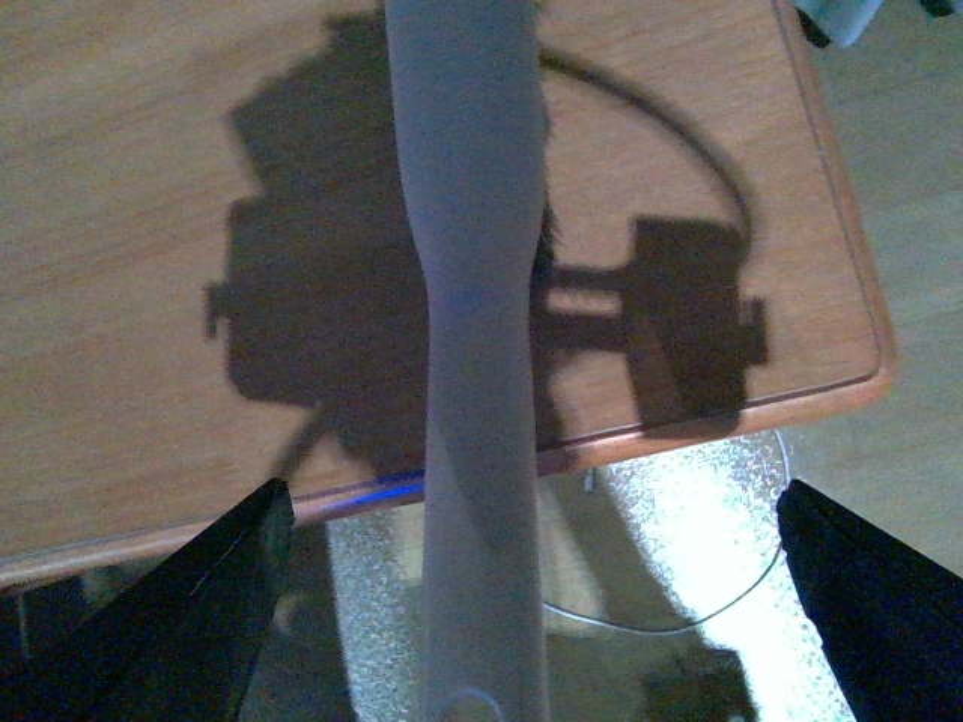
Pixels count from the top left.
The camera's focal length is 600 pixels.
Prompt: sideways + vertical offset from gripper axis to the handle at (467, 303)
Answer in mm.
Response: 12 to the left and 12 up

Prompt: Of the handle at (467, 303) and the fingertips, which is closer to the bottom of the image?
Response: the fingertips

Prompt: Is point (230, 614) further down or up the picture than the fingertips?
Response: down

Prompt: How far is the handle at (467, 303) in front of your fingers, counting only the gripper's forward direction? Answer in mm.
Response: 54

